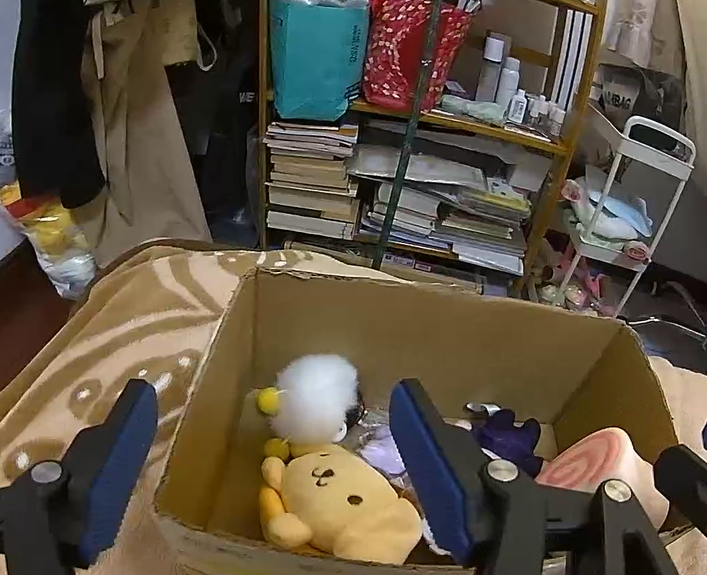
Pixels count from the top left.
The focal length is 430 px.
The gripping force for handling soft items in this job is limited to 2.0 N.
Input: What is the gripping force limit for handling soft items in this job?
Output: The gripping force limit is 2.0 N.
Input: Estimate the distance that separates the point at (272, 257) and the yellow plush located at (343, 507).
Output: 31.2 centimetres
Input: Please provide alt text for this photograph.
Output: Robot gripper fingers reach toward a cardboard box of soft toys on a patterned blanket, with a cluttered shelf behind.
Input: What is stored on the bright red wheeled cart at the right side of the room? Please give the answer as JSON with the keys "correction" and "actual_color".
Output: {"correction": "The cart at the right is not bright red; it is white and holds assorted items.", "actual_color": "white"}
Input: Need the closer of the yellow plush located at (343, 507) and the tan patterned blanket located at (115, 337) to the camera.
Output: the yellow plush
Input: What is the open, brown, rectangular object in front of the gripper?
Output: It is an open cardboard box.
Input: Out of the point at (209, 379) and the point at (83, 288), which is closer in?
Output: the point at (209, 379)
